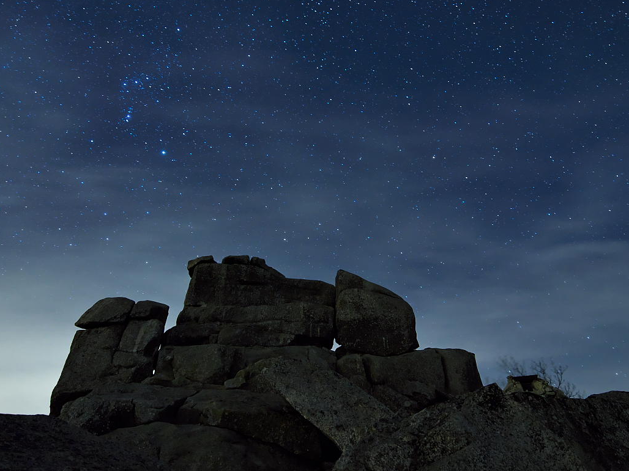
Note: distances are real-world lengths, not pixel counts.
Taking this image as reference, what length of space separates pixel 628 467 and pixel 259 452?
411 cm

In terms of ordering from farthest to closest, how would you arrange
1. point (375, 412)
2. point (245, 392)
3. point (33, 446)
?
point (245, 392) → point (375, 412) → point (33, 446)

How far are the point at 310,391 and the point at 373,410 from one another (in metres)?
0.82

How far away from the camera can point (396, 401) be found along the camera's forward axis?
31.5ft

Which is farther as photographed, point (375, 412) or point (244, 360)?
point (244, 360)

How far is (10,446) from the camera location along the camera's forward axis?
11.9ft

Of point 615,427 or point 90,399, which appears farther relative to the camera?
point 90,399

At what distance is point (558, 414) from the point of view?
426cm

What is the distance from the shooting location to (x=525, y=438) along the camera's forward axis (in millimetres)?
3928

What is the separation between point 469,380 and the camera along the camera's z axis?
1030 cm

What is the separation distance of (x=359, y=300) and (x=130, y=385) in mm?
5091

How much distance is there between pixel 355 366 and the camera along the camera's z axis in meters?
10.4

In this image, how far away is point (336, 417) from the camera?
653cm

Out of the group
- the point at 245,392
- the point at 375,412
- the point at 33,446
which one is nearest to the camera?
the point at 33,446

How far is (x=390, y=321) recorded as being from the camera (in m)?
11.3

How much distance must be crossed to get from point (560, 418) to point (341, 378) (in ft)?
11.6

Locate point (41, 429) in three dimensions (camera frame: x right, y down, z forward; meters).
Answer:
(-2.12, 1.53, 4.10)

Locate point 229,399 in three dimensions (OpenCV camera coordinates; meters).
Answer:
(-1.22, 2.38, 7.64)

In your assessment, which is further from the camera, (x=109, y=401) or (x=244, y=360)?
(x=244, y=360)

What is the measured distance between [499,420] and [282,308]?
786 cm

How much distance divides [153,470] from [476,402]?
2.50m

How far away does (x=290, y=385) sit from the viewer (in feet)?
22.7

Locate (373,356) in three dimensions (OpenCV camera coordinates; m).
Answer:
(1.17, 2.45, 10.70)
